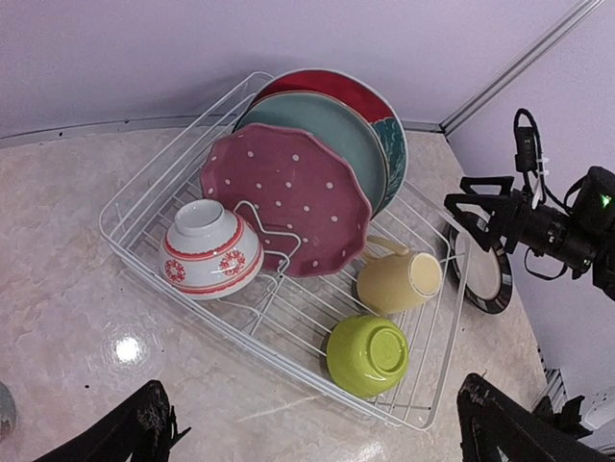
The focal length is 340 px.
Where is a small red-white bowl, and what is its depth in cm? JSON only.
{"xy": [209, 254], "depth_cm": 29.5}
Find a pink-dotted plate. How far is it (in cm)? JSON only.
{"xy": [304, 192], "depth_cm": 35.0}
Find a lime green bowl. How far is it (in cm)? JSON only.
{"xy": [366, 346], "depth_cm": 37.4}
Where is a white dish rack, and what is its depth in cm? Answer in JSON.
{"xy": [282, 317], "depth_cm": 42.2}
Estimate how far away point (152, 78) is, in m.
0.39
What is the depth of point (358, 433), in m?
0.40
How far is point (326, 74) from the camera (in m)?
0.34
